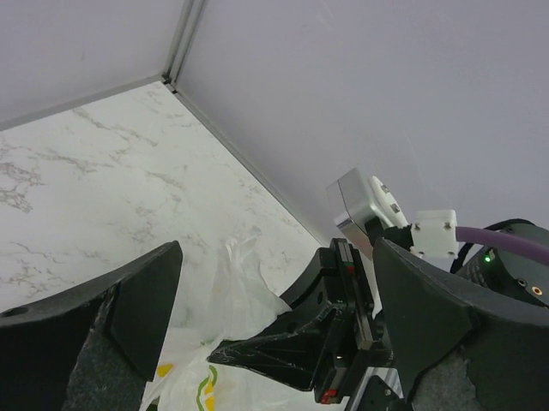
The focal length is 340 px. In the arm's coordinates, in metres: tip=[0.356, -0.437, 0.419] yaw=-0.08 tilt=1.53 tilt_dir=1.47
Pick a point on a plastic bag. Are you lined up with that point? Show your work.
Plastic bag: pixel (243, 306)
Spot straight below the gripper: (133, 385)
Error right in the picture ~ 0.016 m
Error up in the picture ~ 0.000 m
Picture right, in the arm's axes = (cos(yaw), sin(yaw)) = (cos(-0.08), sin(-0.08)) = (0.997, -0.080)
Picture up, in the arm's axes = (-sin(yaw), cos(yaw)) = (0.080, 0.997)
Move = error right * picture right + error up * picture up = 0.016 * (0.997, -0.080) + 0.000 * (0.080, 0.997) = (0.016, -0.001) m
New position = tip + move = (0.356, -0.437) + (0.016, -0.001) = (0.372, -0.438) m
Distance to move = sqrt(0.016**2 + (-0.001)**2) = 0.016 m
Lined up (within 0.02 m)? 0.016 < 0.02, so yes
